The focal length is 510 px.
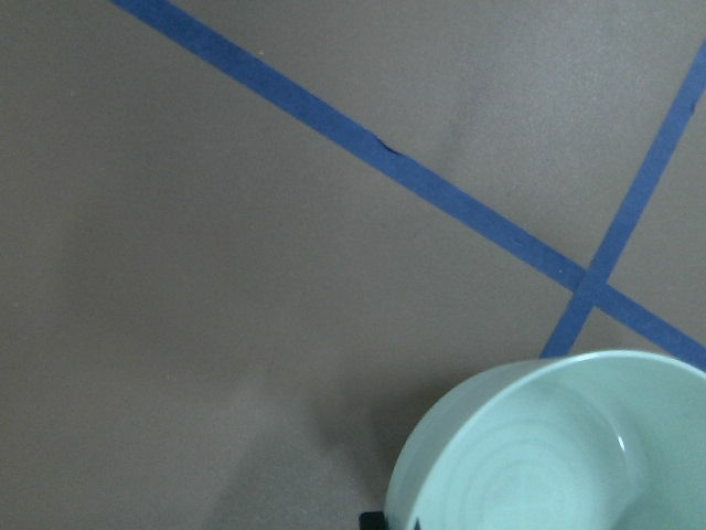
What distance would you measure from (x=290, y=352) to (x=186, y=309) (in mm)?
38

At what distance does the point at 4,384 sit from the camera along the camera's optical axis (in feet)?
0.53

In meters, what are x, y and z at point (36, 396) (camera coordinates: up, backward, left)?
(-0.042, -0.164, 0.102)

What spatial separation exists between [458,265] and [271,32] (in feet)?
0.34

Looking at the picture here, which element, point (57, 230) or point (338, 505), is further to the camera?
point (338, 505)

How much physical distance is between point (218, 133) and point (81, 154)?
1.71 inches

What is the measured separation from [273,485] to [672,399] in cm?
13.9

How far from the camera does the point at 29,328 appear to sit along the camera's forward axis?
0.533 ft

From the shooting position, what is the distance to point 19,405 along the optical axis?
16.3 centimetres

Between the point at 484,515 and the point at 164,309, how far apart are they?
5.36 inches

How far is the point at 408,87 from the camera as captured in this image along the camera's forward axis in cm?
17.9

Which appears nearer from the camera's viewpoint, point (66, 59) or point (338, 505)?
point (66, 59)

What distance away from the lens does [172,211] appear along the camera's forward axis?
0.551 ft

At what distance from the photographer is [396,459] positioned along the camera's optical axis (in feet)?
0.61

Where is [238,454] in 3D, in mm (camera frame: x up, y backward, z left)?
(-64, -176, 39)

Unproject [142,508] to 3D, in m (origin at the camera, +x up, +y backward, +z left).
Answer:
(-0.081, -0.172, 0.071)

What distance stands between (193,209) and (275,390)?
2.65 inches

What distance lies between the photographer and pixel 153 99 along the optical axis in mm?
165

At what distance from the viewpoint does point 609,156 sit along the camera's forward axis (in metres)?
0.19

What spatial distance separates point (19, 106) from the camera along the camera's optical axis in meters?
0.16

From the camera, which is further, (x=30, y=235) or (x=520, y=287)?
(x=520, y=287)
